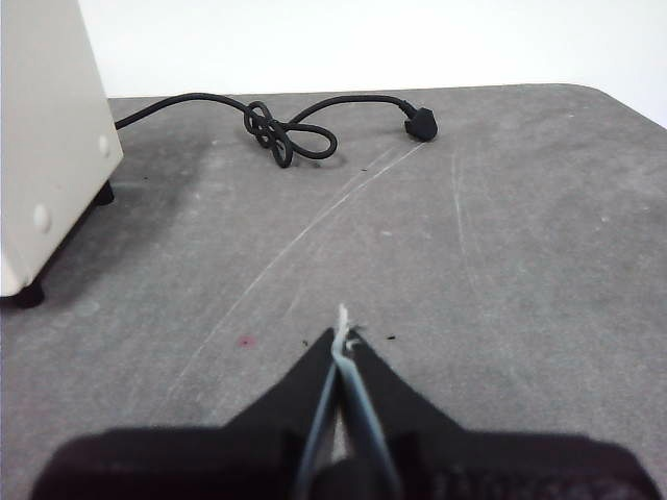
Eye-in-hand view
point (274, 28) to the plug @ (422, 123) straight line: 287 millimeters
deeper object, point (163, 23) vs the plug @ (422, 123): point (163, 23)
3D distance between point (495, 26) and point (300, 69): 287 millimeters
distance from camera to point (397, 111): 634 millimeters
viewer distance to point (274, 28): 670 millimeters
point (74, 211) vs point (300, 69) farther: point (300, 69)
